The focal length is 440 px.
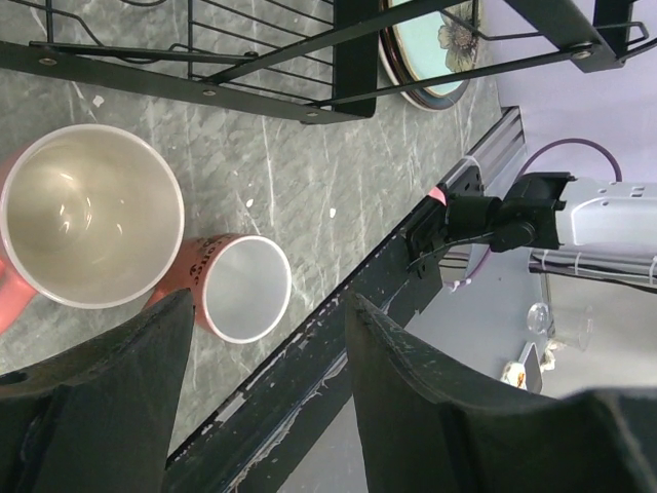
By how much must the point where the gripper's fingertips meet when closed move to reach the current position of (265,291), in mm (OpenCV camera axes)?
(-24, 13, 161)

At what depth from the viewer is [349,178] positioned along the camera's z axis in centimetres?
47.3

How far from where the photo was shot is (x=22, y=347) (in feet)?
0.837

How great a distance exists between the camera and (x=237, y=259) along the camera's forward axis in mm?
324

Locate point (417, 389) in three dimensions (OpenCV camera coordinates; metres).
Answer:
(0.014, 0.023, 0.072)

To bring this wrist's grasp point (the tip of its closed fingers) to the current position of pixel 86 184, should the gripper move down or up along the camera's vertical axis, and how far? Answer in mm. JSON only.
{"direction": "up", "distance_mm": 58}

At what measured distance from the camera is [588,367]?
995mm

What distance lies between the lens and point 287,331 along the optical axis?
1.395ft

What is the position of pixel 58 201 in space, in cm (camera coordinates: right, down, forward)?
(-16.8, -2.8, 26.0)

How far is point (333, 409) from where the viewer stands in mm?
478

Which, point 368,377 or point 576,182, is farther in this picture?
point 576,182

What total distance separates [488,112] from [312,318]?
459 mm

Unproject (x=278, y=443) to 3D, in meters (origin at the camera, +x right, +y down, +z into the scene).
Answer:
(-0.049, 0.190, 0.422)

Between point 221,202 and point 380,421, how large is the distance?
0.288 meters

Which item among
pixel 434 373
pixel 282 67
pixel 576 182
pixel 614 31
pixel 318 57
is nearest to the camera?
pixel 434 373

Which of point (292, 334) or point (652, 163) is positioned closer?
point (292, 334)

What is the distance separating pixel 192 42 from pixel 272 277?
187 mm

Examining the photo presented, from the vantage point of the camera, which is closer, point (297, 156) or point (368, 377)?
point (368, 377)

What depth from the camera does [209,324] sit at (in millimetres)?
255

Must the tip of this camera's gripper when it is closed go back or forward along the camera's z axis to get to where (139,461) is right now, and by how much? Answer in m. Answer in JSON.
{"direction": "back", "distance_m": 0.057}

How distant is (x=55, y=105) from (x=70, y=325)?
0.462ft

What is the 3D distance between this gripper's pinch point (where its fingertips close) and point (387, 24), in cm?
12.7

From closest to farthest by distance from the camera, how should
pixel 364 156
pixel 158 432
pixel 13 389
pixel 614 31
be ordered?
pixel 13 389 < pixel 158 432 < pixel 614 31 < pixel 364 156

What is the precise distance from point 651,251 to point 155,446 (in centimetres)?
90.0

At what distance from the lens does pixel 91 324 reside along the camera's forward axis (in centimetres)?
28.6

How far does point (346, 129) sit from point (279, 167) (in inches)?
4.02

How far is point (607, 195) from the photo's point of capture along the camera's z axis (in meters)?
0.488
